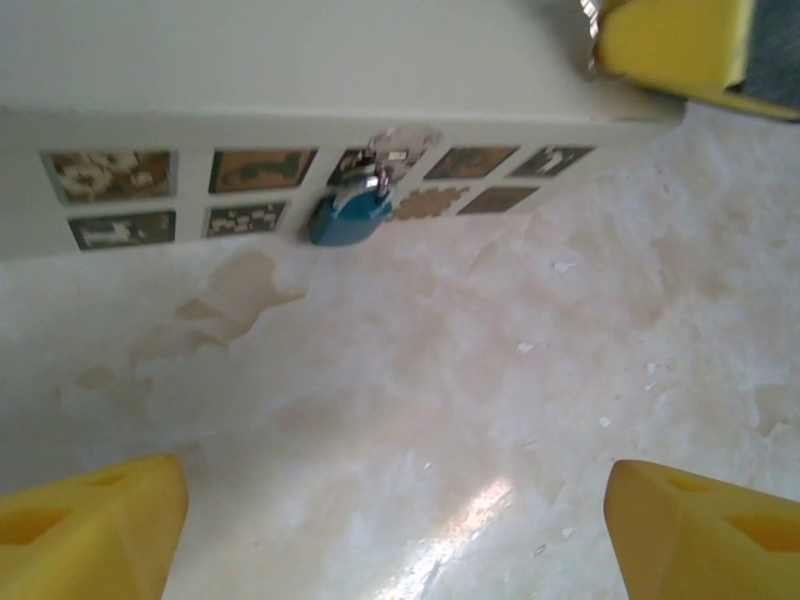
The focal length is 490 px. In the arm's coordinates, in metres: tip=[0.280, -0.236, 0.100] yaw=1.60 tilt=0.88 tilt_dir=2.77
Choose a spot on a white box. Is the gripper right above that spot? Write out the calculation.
White box: pixel (250, 75)
Spot straight below the gripper: (285, 479)
Gap right in the picture ≈ -0.036 m
Gap up in the picture ≈ 0.086 m
Picture right, in the arm's axes = (cos(yaw), sin(yaw)) = (cos(1.60), sin(1.60)) = (-0.029, 1.000)
Picture up, in the arm's axes = (-sin(yaw), cos(yaw)) = (-1.000, -0.029)
Move = gap right × picture right + gap up × picture up = -0.036 × (-0.029, 1.000) + 0.086 × (-1.000, -0.029) = (-0.085, -0.038) m
Target = tip + move = (0.280, -0.236) + (-0.085, -0.038) = (0.195, -0.274) m
Length of the move = √((-0.085)² + (-0.038)²) = 0.093 m
Lined up (within 0.02 m)? 0.093 ≥ 0.02, so no
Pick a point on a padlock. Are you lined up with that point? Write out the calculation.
Padlock: pixel (344, 219)
Spot straight below the gripper: (285, 479)
Gap right in the picture ≈ 0.005 m
Gap up in the picture ≈ 0.084 m
Picture right, in the arm's axes = (cos(yaw), sin(yaw)) = (cos(1.60), sin(1.60)) = (-0.029, 1.000)
Picture up, in the arm's axes = (-sin(yaw), cos(yaw)) = (-1.000, -0.029)
Move = gap right × picture right + gap up × picture up = 0.005 × (-0.029, 1.000) + 0.084 × (-1.000, -0.029) = (-0.084, 0.003) m
Target = tip + move = (0.280, -0.236) + (-0.084, 0.003) = (0.196, -0.233) m
Length of the move = √((-0.084)² + 0.003²) = 0.084 m
Lined up (within 0.02 m)? 0.084 ≥ 0.02, so no
